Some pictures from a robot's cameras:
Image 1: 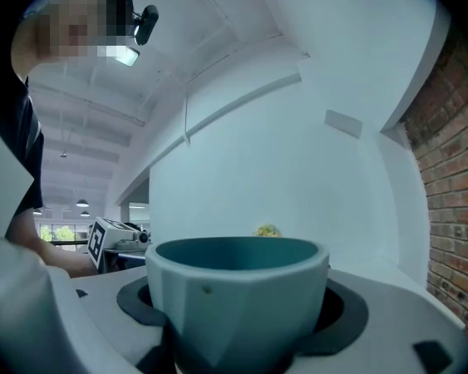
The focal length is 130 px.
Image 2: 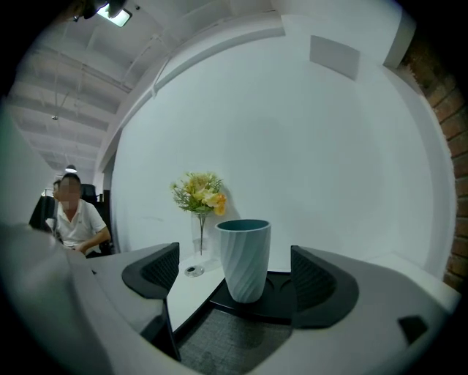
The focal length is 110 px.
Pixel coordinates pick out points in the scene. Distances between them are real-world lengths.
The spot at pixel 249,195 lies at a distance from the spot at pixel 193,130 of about 0.409 meters.
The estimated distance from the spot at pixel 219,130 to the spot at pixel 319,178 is 0.400 meters.
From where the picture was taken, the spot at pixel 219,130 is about 0.418 meters away.
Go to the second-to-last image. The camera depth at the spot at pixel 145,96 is 1.809 meters.
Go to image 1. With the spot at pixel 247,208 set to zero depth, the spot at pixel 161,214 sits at 0.599 meters.
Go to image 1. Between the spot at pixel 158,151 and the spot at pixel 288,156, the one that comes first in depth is the spot at pixel 288,156.
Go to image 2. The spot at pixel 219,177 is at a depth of 0.398 meters.
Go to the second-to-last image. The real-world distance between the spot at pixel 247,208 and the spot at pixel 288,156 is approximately 0.444 meters.
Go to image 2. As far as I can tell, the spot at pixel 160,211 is 0.525 meters from the camera.
